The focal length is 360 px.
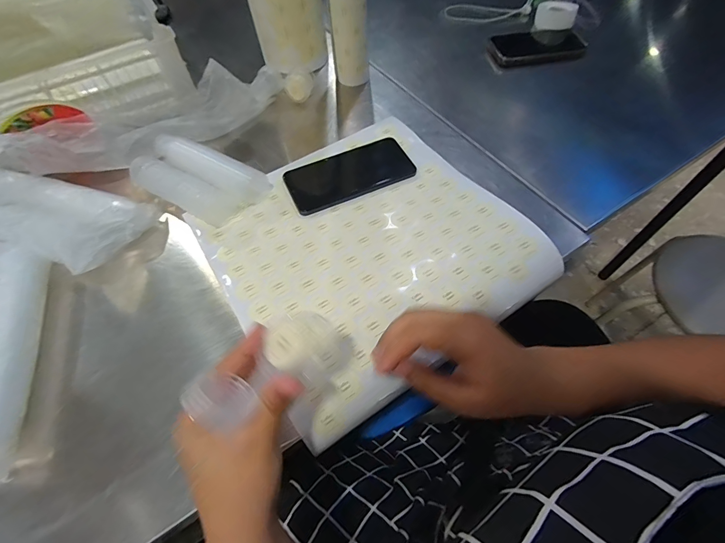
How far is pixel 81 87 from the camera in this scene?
0.459 metres

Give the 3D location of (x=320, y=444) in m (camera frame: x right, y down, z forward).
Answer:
(-0.036, 0.150, 0.316)

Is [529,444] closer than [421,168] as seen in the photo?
Yes

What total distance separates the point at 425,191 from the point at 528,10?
49.5 centimetres

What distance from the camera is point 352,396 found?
32.6 cm

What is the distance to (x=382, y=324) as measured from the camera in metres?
0.351

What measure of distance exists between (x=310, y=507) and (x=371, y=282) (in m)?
0.279

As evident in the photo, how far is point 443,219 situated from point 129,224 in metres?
0.358

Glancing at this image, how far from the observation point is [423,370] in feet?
0.837

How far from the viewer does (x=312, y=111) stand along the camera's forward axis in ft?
1.849

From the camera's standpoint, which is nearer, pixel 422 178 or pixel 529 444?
pixel 529 444

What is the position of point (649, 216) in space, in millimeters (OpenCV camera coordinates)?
(1160, -222, 1471)

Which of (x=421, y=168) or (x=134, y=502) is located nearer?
(x=134, y=502)

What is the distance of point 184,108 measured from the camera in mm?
532

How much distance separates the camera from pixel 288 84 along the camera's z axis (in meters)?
0.555

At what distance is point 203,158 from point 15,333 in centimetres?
26.5

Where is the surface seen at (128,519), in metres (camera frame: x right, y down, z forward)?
(-0.231, 0.245, 0.359)

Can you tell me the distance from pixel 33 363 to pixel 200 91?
41.2 centimetres

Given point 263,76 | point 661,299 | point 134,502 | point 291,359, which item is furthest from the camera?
point 661,299

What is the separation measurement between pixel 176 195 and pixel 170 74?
7.74 inches

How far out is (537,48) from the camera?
65.6 centimetres

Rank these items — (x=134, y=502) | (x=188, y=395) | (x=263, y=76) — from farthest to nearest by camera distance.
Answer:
(x=263, y=76) → (x=134, y=502) → (x=188, y=395)

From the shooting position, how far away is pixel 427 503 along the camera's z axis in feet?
1.311
